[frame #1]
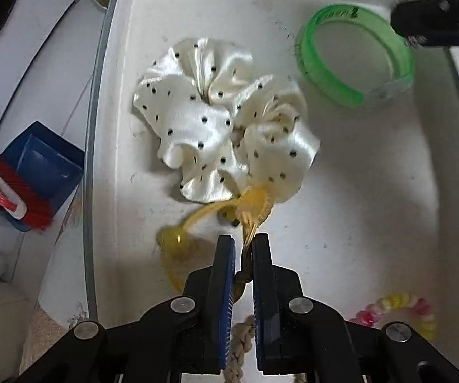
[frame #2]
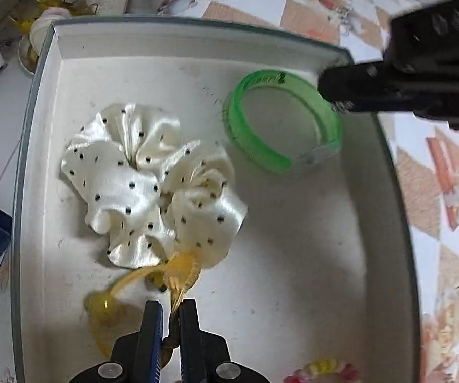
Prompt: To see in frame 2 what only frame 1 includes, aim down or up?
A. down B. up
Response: A

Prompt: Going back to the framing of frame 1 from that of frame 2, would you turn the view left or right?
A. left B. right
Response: A

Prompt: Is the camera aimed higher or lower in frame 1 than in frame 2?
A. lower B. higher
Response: A

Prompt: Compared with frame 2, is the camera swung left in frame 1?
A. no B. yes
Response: B

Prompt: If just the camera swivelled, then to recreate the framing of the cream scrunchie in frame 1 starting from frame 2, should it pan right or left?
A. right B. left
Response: B

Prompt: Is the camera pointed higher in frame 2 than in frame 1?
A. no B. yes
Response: B

